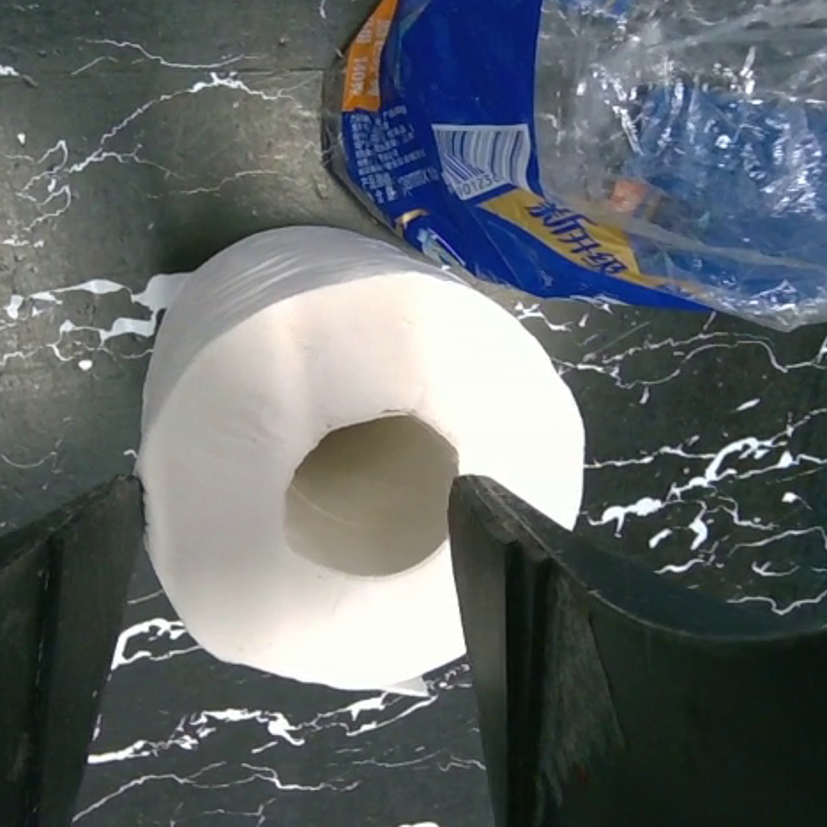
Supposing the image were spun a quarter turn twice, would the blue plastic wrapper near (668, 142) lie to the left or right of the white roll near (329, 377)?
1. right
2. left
2
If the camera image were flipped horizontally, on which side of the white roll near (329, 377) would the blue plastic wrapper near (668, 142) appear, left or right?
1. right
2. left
2
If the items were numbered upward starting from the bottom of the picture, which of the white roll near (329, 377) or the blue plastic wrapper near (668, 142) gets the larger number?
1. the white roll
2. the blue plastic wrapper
2
